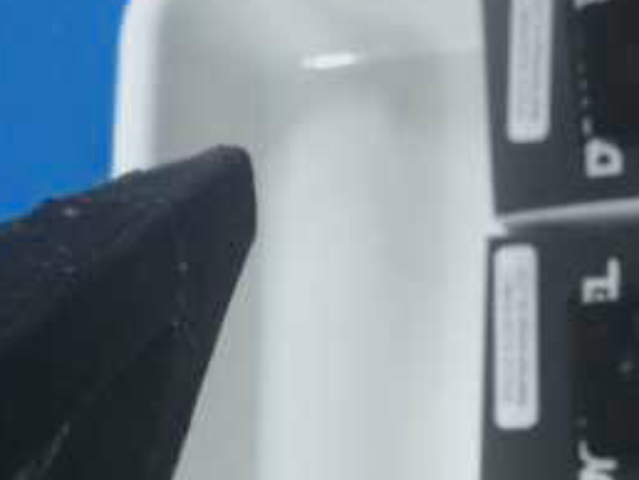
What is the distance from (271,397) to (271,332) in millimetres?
15

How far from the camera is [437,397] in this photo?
361 mm

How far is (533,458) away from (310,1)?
13.0 centimetres

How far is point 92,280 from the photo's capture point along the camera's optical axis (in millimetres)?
115

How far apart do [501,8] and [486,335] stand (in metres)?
0.068

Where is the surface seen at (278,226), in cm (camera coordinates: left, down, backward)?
(1.0, -0.3, -38.2)

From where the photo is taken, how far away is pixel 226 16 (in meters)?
0.375

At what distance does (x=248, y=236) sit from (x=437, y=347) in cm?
20.9

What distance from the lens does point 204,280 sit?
143 millimetres

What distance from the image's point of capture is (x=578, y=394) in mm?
298

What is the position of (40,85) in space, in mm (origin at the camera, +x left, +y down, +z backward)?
(71, -40, -417)

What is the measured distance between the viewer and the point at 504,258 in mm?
310

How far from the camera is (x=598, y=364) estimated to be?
299 millimetres

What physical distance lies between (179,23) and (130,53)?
1.3cm

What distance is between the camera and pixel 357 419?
36.6 cm

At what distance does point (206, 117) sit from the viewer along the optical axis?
1.241 ft

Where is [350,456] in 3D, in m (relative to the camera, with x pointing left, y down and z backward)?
(-0.007, 0.048, -0.364)
